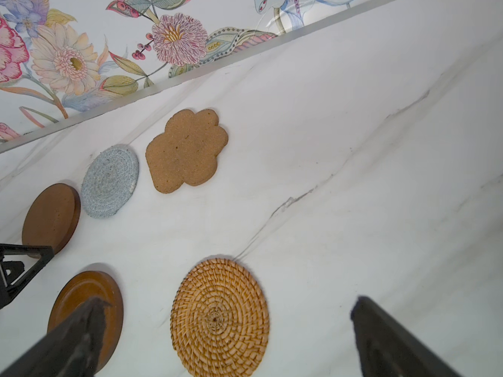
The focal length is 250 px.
Which way is the tan flower-shaped coaster at [181, 153] from the gripper, left or right? left
Sideways, where's the golden rattan coaster at [218, 318] compared to the fingertips? left: 0.4 inches
Forward distance along the gripper's pointing direction, fingertips to the golden rattan coaster at [218, 318]? 4.2 inches
In the gripper's frame of reference, is the golden rattan coaster at [218, 318] up or down from the jaws' axis, and how much? down: 6.1 inches
